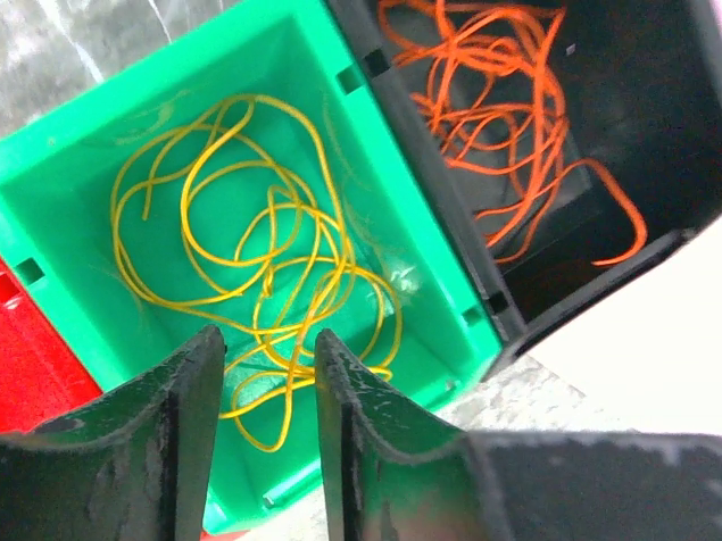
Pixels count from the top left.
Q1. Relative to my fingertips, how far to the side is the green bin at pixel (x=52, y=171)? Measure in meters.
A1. 0.070 meters to the left

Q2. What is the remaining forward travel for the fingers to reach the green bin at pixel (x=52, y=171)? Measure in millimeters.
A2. about 43 millimeters

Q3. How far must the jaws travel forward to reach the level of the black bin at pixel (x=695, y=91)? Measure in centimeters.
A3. about 8.5 centimeters

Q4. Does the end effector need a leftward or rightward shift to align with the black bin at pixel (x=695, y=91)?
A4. right

